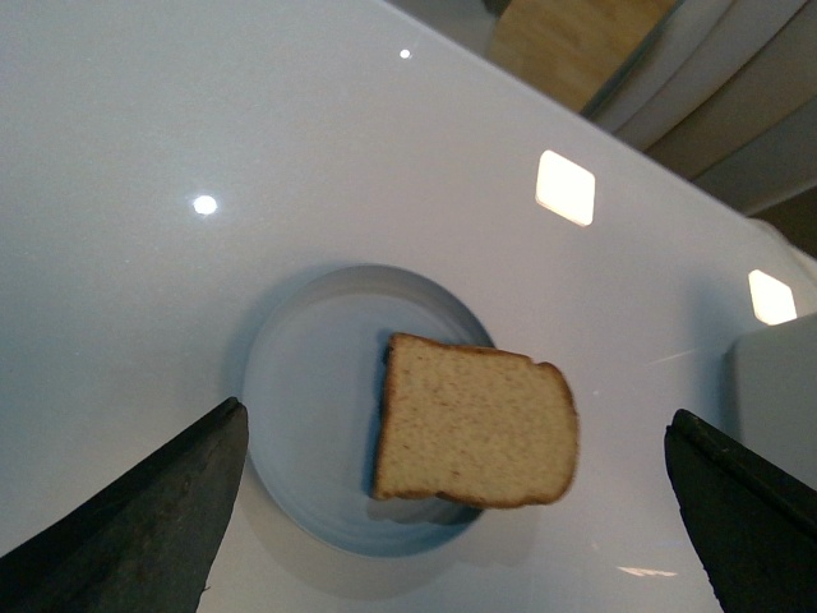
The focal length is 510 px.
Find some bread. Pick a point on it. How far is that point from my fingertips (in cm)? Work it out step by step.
Where the fingertips would meet: at (452, 421), depth ~ 10.2 cm
Bread: at (472, 423), depth ~ 35.2 cm
Forward = object depth - fingertip depth = 35.2 - 10.2 = 25.0 cm
Right of the fingertips ~ 3.6 cm
Down from the fingertips ~ 5.4 cm
Total distance = sqrt(forward**2 + right**2 + down**2) = sqrt(25.0**2 + 3.6**2 + 5.4**2) = 25.8 cm
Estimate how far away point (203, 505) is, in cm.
8.2
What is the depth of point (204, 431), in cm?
8.6
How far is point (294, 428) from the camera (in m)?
0.332
